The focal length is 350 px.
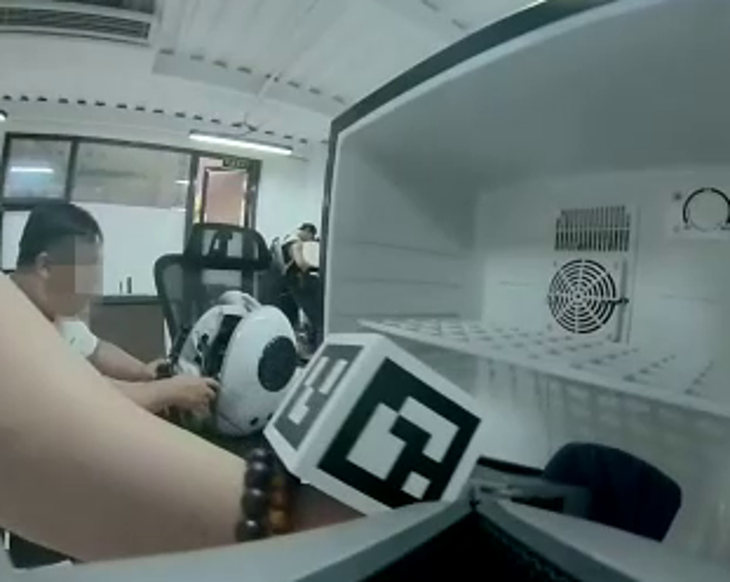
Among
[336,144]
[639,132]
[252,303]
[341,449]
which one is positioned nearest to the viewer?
[341,449]

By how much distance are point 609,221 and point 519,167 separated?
11.7 cm

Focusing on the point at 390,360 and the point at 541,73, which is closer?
the point at 390,360

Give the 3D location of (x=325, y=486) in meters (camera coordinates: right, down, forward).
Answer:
(-0.018, 0.072, 0.124)

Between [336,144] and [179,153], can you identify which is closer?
[336,144]

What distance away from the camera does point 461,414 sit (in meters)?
0.140

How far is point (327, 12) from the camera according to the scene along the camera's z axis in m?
2.414

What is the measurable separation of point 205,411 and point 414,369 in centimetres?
112.4

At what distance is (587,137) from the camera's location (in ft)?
0.838

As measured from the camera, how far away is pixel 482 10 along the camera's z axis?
2.073 m

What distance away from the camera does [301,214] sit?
16.191 ft

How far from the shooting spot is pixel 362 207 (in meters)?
0.397

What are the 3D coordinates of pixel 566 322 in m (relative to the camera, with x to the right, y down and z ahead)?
(0.215, 0.032, 0.338)

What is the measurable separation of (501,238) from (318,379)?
356 mm

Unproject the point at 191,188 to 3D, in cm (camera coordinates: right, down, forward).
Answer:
(-226.1, -130.7, 459.8)

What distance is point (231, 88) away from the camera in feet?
11.150

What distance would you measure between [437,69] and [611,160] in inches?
7.54

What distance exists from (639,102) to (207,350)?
1283mm

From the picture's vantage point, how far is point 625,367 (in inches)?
7.48

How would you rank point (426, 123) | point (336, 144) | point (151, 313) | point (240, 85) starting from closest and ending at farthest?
1. point (426, 123)
2. point (336, 144)
3. point (240, 85)
4. point (151, 313)

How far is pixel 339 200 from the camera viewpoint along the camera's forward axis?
1.263 ft

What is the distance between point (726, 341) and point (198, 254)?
1.544 meters

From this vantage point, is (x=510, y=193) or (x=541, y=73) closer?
(x=541, y=73)
